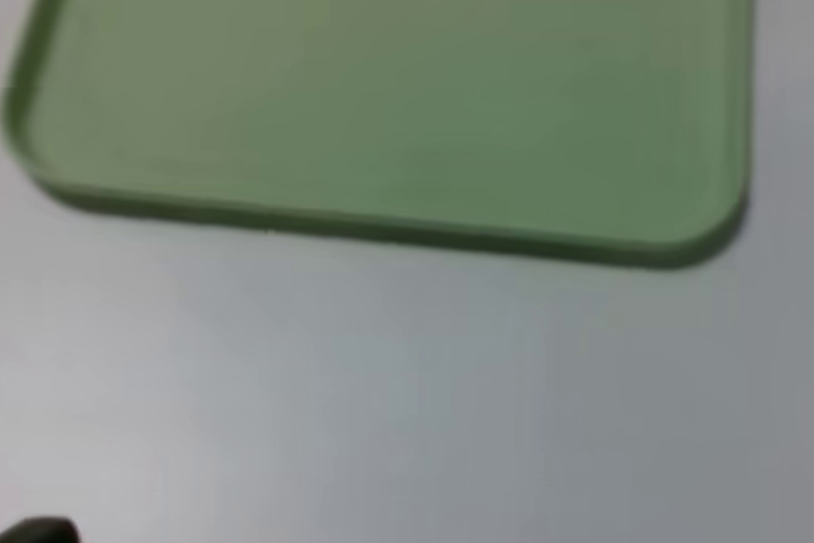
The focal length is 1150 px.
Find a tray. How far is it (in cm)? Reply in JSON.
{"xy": [399, 56], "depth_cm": 43.2}
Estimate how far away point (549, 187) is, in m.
0.414
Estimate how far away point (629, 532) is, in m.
0.369
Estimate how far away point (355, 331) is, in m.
0.390
